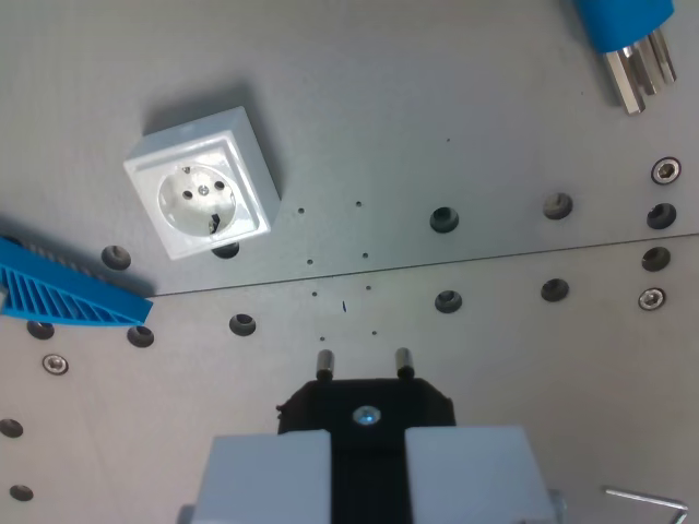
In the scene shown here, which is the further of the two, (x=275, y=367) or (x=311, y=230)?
(x=275, y=367)

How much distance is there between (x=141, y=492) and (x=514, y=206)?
0.368m

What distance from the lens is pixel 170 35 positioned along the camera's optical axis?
0.365m

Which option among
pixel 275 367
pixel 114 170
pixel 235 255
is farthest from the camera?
pixel 275 367

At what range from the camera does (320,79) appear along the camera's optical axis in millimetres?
376

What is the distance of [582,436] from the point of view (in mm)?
504

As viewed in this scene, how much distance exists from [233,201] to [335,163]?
0.074 metres

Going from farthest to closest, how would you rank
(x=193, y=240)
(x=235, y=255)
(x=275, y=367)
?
(x=275, y=367)
(x=235, y=255)
(x=193, y=240)

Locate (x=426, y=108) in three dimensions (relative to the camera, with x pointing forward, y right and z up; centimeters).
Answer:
(38.4, 4.4, 9.0)

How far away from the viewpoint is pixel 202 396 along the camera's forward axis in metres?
0.483

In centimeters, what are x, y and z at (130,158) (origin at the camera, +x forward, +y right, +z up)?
(35.2, -11.8, 5.5)

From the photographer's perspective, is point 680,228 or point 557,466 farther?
point 557,466

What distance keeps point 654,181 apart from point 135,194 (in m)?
0.321

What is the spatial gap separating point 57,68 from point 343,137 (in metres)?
0.166

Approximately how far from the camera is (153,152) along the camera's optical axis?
1.147ft

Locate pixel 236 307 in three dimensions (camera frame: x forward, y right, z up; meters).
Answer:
(0.447, -0.079, -0.031)

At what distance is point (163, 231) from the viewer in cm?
36.5

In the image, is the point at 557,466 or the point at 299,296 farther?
the point at 557,466

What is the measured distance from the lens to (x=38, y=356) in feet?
1.530

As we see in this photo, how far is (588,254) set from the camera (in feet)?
1.412

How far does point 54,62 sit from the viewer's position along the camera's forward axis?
0.372m

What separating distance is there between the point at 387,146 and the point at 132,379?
250 mm

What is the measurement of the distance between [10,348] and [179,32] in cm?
25.8
